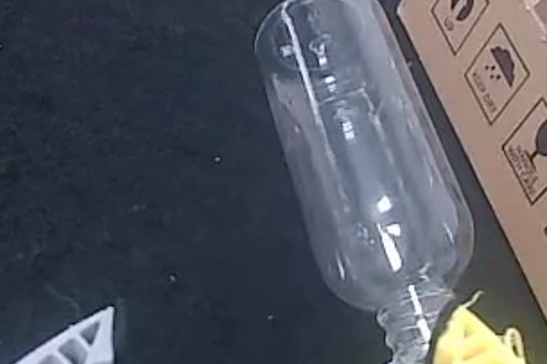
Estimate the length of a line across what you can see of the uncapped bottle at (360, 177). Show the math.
Physical size ~ 4.2 cm
Opposite edges: (298, 201), (442, 146)
Apparent size = sqrt((442 - 298)**2 + (201 - 146)**2) = 154 px
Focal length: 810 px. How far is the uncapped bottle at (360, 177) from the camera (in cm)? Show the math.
Distance from the camera = focal length * physical size / apparent size = 810 * 4.2 / 154 = 22.1 cm
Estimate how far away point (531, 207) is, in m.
0.245
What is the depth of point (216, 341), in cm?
20.2
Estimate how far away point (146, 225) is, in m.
0.217
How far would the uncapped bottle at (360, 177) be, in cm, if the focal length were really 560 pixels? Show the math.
Distance from the camera = focal length * physical size / apparent size = 560 * 4.2 / 154 = 15.3 cm
